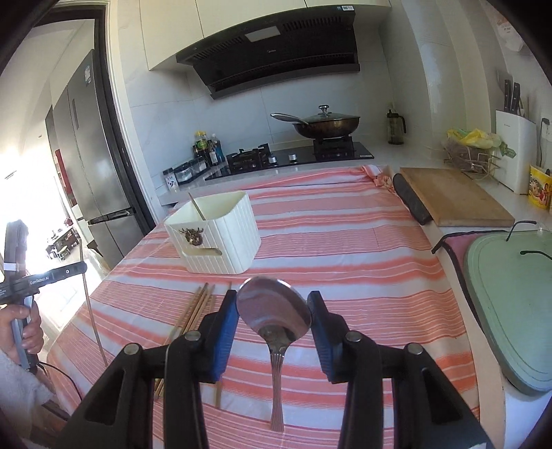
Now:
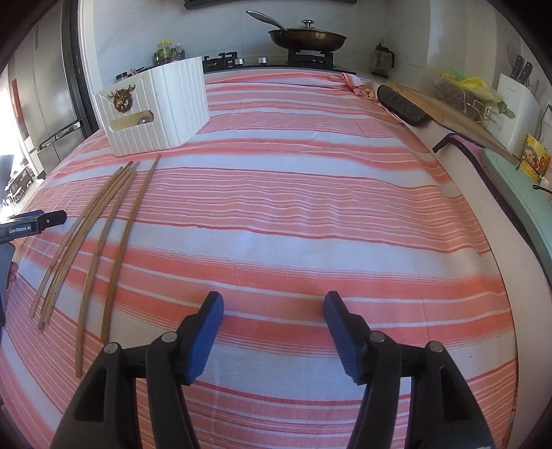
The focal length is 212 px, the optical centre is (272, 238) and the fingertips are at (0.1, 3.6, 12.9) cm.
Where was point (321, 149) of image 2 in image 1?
[346, 275]
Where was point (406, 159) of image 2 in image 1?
[408, 269]
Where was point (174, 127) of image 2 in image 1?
[237, 258]
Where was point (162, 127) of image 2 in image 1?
[229, 260]
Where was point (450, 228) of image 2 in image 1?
[432, 324]
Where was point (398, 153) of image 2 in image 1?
[403, 264]
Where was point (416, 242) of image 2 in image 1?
[402, 341]
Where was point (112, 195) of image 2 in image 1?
[201, 313]
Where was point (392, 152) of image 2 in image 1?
[399, 263]
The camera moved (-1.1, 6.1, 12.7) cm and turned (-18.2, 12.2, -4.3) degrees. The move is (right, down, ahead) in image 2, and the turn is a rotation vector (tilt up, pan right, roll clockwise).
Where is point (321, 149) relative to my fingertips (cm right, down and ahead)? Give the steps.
Same point in image 1: (346, 275)
Lens distortion: too large to triangulate
Depth ≈ 23.4 cm
Right of the camera ≈ 5.9 cm
Down from the camera ≈ -10.7 cm
Offset = (right, down, depth) - fingertips = (5.9, -10.7, 23.4) - (0.1, 3.6, 12.9) = (5.8, -14.3, 10.5) cm
Between the fingers? no
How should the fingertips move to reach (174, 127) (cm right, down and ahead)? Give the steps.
Same point in image 1: (237, 258)
Lens distortion: too large to triangulate
Depth ≈ 23.8 cm
Right of the camera ≈ -13.4 cm
Down from the camera ≈ -15.2 cm
Offset = (right, down, depth) - fingertips = (-13.4, -15.2, 23.8) - (0.1, 3.6, 12.9) = (-13.5, -18.8, 10.9) cm
Between the fingers? no
